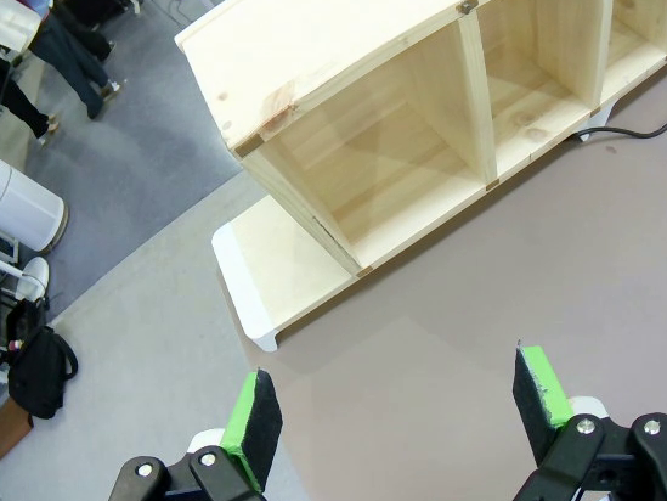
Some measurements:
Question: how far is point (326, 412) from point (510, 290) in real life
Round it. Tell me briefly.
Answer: 28 cm or so.

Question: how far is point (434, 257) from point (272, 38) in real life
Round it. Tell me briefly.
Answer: 35 cm or so.

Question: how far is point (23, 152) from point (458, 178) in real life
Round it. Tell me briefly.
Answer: 293 cm or so.

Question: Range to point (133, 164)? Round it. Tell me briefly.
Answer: About 193 cm from the camera.

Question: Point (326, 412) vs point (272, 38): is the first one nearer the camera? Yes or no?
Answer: no

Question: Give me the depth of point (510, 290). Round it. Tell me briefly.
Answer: Around 54 cm.

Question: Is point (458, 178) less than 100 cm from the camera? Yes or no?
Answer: yes

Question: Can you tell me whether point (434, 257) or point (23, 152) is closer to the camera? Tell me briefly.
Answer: Point (434, 257) is nearer.

